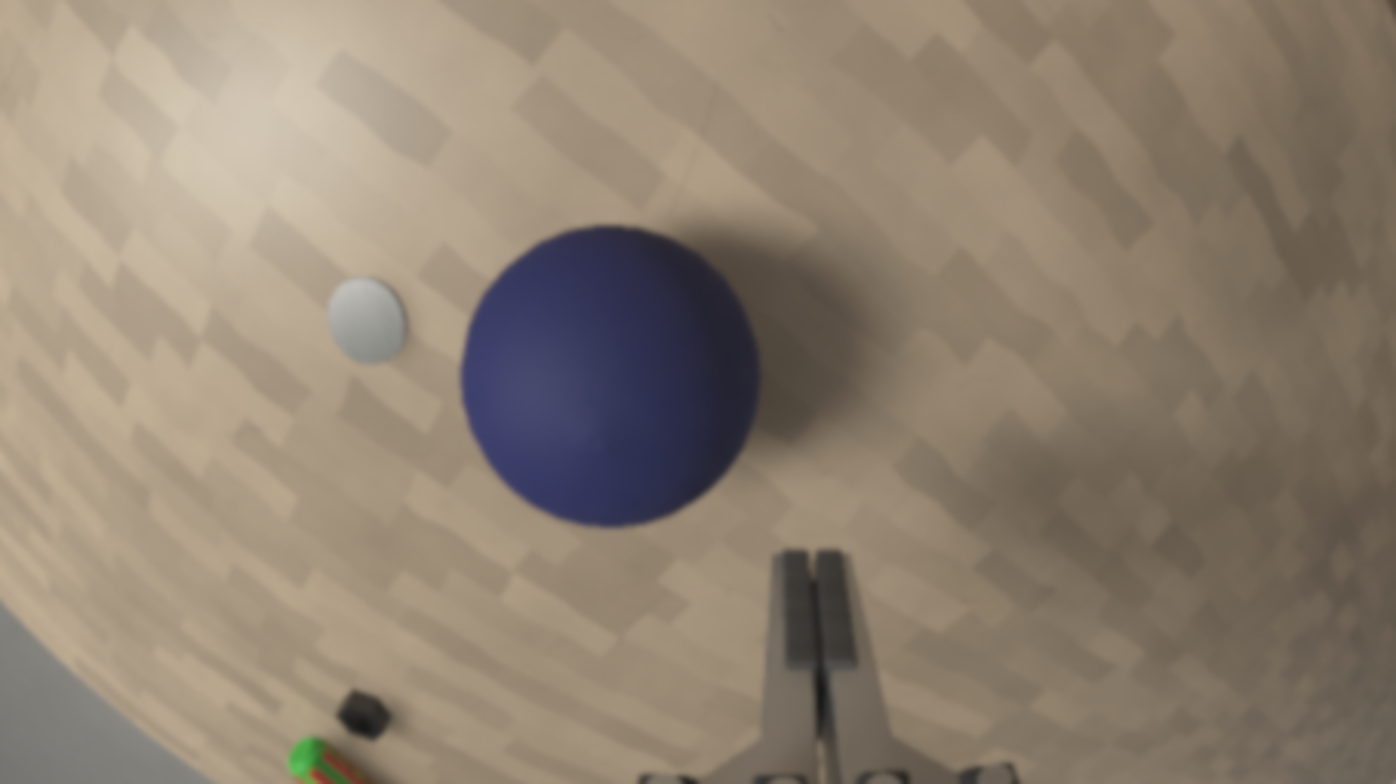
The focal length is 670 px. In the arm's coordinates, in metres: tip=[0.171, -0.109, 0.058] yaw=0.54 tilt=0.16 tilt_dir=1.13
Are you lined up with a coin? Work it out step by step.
Coin: pixel (367, 321)
Going straight down, the gripper lands at: (761, 433)
Error right in the picture ≈ -0.111 m
Error up in the picture ≈ 0.036 m
Picture right, in the arm's axes = (cos(yaw), sin(yaw)) = (cos(0.54), sin(0.54)) = (0.858, 0.514)
Picture up, in the arm's axes = (-sin(yaw), cos(yaw)) = (-0.514, 0.858)
Move = error right × picture right + error up × picture up = -0.111 × (0.858, 0.514) + 0.036 × (-0.514, 0.858) = (-0.114, -0.026) m
New position = tip + move = (0.171, -0.109) + (-0.114, -0.026) = (0.057, -0.135) m
Distance to move = √((-0.114)² + (-0.026)²) = 0.117 m
Lined up (within 0.02 m)? 0.117 ≥ 0.02, so no
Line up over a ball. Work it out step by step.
Ball: pixel (610, 376)
Going straight down, the gripper lands at: (761, 433)
Error right in the picture ≈ -0.035 m
Error up in the picture ≈ 0.042 m
Picture right, in the arm's axes = (cos(yaw), sin(yaw)) = (cos(0.54), sin(0.54)) = (0.858, 0.514)
Picture up, in the arm's axes = (-sin(yaw), cos(yaw)) = (-0.514, 0.858)
Move = error right × picture right + error up × picture up = -0.035 × (0.858, 0.514) + 0.042 × (-0.514, 0.858) = (-0.052, 0.018) m
New position = tip + move = (0.171, -0.109) + (-0.052, 0.018) = (0.119, -0.091) m
Distance to move = √((-0.052)² + 0.018²) = 0.055 m
Already lined up (within 0.02 m)? 0.055 ≥ 0.02, so no
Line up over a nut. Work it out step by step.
Nut: pixel (370, 708)
Going straight down, the gripper lands at: (761, 433)
Error right in the picture ≈ -0.150 m
Error up in the picture ≈ -0.114 m
Picture right, in the arm's axes = (cos(yaw), sin(yaw)) = (cos(0.54), sin(0.54)) = (0.858, 0.514)
Picture up, in the arm's axes = (-sin(yaw), cos(yaw)) = (-0.514, 0.858)
Move = error right × picture right + error up × picture up = -0.150 × (0.858, 0.514) + (-0.114) × (-0.514, 0.858) = (-0.070, -0.175) m
New position = tip + move = (0.171, -0.109) + (-0.070, -0.175) = (0.101, -0.284) m
Distance to move = √((-0.070)² + (-0.175)²) = 0.188 m
Already lined up (within 0.02 m)? 0.188 ≥ 0.02, so no
